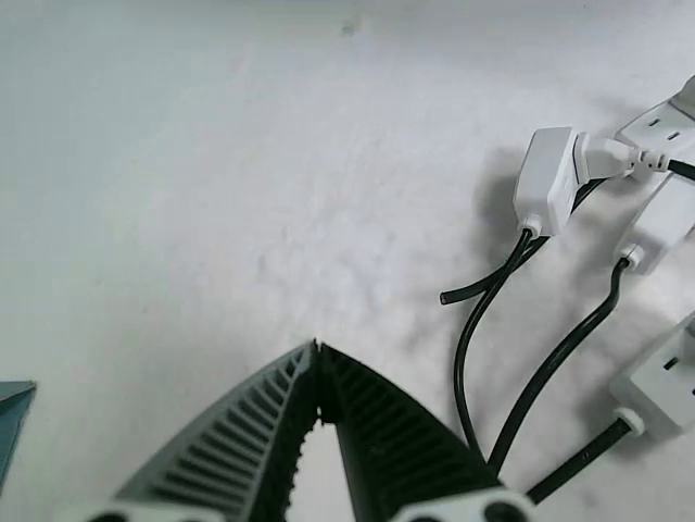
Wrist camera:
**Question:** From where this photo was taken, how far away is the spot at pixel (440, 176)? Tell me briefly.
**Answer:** Along the camera's viewing axis, the spot at pixel (440, 176) is 0.240 meters out.

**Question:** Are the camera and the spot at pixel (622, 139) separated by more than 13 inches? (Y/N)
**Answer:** N

